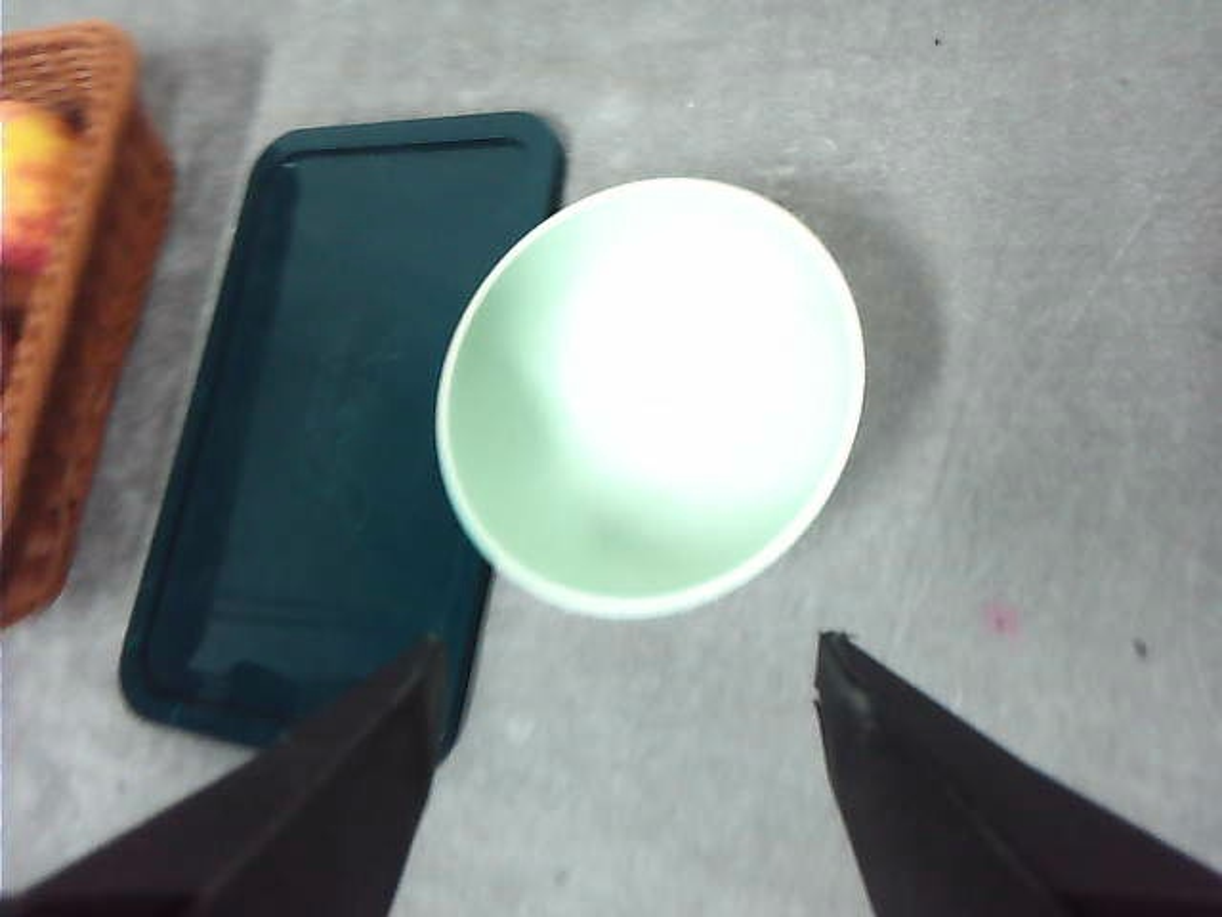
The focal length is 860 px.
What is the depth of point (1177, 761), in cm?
24.0
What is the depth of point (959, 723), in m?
0.098
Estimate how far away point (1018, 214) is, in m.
0.291
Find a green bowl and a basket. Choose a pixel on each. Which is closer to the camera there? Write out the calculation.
Green bowl: pixel (655, 371), depth ≈ 32.5 cm
Basket: pixel (73, 325), depth ≈ 37.9 cm
Depths: 32.5 < 37.9
Answer: green bowl
